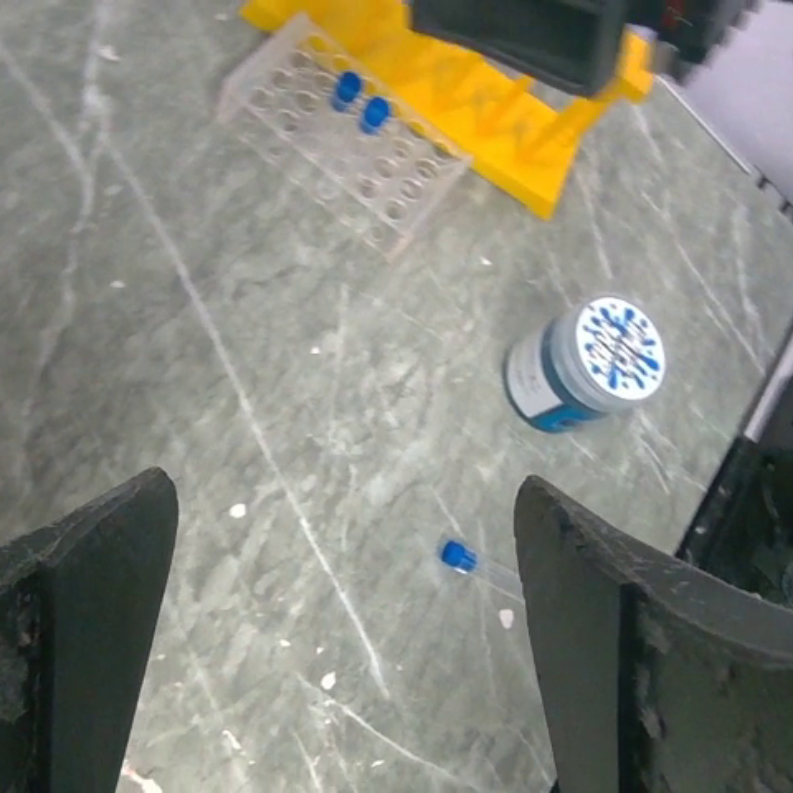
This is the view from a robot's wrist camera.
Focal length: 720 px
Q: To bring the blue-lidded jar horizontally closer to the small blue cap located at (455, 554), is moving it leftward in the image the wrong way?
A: No
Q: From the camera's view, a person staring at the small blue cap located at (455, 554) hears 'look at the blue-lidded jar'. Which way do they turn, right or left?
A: Right
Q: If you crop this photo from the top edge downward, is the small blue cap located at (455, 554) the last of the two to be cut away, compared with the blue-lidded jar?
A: Yes
